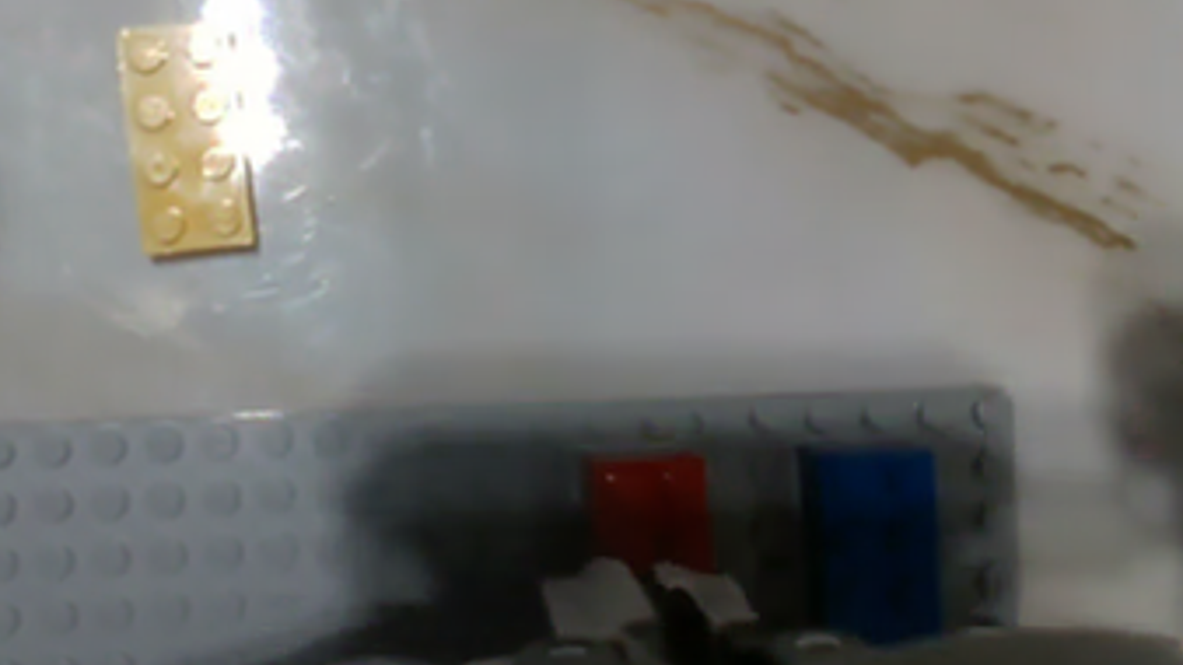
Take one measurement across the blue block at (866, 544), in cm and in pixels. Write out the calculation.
Real span ~ 1.7 cm
Edge pixels: (809, 547), (938, 542)
Span in pixels = sqrt((938 - 809)**2 + (547 - 542)**2) = 129 px
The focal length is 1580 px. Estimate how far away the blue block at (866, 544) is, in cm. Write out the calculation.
Distance from the camera = focal length * real span / span in pixels = 1580 * 1.7 / 129 = 20.8 cm
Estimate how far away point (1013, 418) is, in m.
0.234
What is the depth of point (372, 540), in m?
0.228
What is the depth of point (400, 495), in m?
0.228
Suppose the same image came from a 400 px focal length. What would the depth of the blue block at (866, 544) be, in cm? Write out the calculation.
Distance from the camera = focal length * real span / span in pixels = 400 * 1.7 / 129 = 5.3 cm
